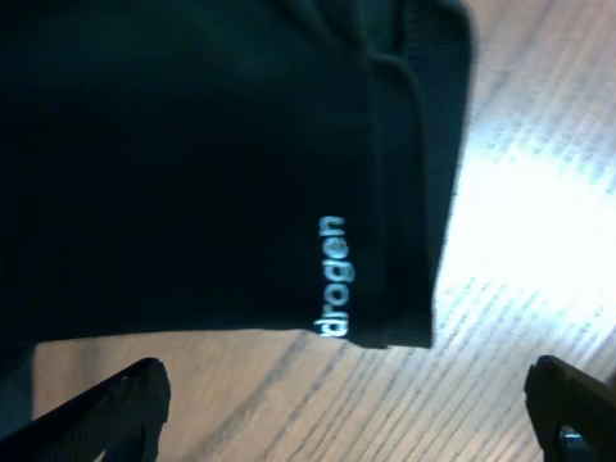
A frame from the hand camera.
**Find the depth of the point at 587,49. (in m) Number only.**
0.120

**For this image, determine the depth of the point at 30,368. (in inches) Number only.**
5.8

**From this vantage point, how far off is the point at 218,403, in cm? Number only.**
15.4

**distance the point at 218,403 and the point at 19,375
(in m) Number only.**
0.066

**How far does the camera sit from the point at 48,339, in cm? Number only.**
13.7

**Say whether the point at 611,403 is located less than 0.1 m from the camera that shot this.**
yes

